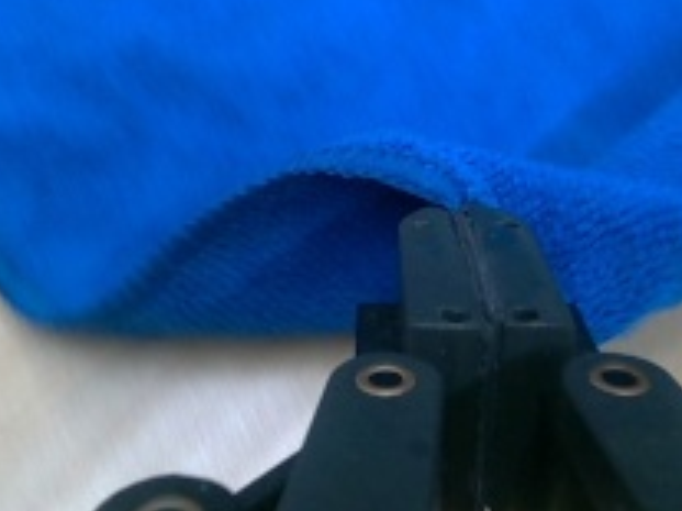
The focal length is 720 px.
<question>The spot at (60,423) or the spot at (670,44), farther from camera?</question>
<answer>spot at (670,44)</answer>
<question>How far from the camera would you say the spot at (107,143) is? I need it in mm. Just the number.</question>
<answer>154</answer>
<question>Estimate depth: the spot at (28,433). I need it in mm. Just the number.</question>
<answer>130</answer>
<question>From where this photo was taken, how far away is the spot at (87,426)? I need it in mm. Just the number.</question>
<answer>131</answer>
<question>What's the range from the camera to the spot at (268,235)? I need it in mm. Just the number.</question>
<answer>119</answer>
